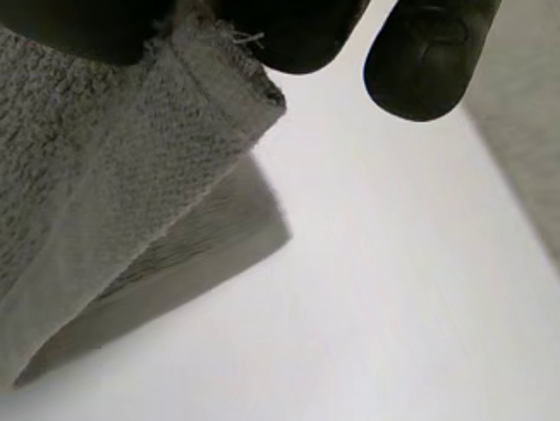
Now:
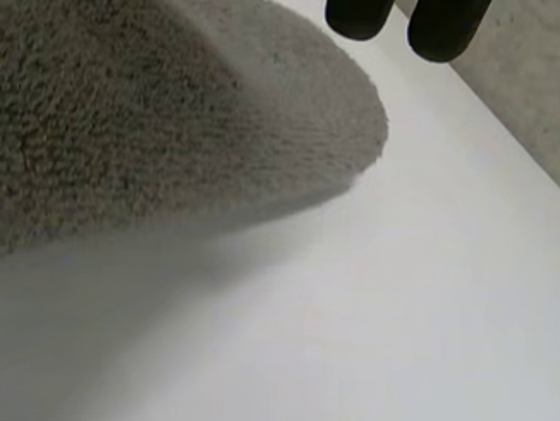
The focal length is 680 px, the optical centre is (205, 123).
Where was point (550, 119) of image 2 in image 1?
out of view
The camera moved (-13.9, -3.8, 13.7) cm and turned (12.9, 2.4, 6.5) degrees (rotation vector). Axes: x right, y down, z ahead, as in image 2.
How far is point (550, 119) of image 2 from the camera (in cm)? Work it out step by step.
In image 1: out of view, so can't triangulate
Estimated depth ≈ 59.3 cm
